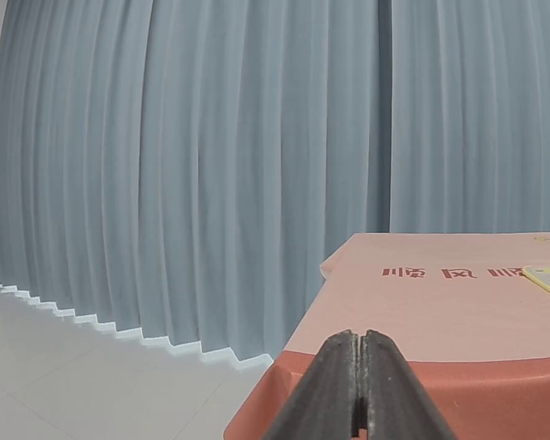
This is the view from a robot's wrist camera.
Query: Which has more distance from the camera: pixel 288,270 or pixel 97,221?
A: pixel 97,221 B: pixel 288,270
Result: A
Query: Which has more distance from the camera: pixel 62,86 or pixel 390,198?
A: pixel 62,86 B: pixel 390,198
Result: A
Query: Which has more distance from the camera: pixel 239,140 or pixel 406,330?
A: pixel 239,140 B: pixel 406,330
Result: A
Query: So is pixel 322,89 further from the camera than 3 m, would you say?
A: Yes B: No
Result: B
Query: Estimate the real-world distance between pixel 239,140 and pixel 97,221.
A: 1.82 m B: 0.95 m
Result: B
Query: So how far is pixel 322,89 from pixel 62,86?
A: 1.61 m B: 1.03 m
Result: A
